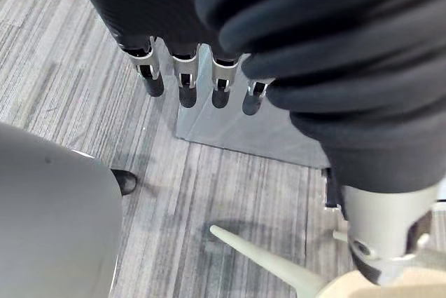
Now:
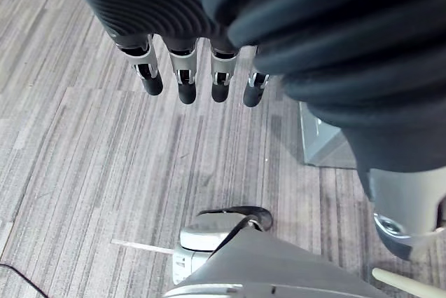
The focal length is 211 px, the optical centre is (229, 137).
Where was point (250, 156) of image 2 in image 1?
[128, 122]
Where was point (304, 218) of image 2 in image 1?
[167, 184]
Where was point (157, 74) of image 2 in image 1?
on the gripper
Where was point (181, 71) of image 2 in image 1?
on the gripper
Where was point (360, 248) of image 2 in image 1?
[206, 210]
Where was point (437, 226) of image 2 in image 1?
moved
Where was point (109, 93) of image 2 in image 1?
out of view
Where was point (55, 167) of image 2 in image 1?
out of view
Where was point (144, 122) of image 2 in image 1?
[6, 62]
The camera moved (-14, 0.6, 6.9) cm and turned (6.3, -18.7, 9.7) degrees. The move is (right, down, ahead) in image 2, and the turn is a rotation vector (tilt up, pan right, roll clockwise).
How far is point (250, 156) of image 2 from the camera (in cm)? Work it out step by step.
In image 1: (128, 122)
Lens distortion: small
Without the rotation = (128, 122) rotated by (-6.3, 18.7, -9.7) degrees = (204, 156)
Disparity in x = 204 − 250 = -46 px
Pixels from centre = 204 − 229 = -25 px
Depth = (focal length × move right − pixels from centre × move ahead) ÷ disparity = (211 × (-14) − (-25) × 6.9) ÷ (-46) = (-2954 − (-172.5)) ÷ (-46) = -2781.5 ÷ (-46) = 60.5 cm
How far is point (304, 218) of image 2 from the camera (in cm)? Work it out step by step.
In image 1: (167, 184)
Lens distortion: small
Without the rotation = (167, 184) rotated by (-6.3, 18.7, -9.7) degrees = (247, 211)
Disparity in x = 247 − 304 = -57 px
Pixels from centre = 247 − 229 = 18 px
Depth = (focal length × move right − pixels from centre × move ahead) ÷ disparity = (211 × (-14) − 18 × 6.9) ÷ (-57) = (-2954 − 124.2) ÷ (-57) = -3078.2 ÷ (-57) = 54.0 cm
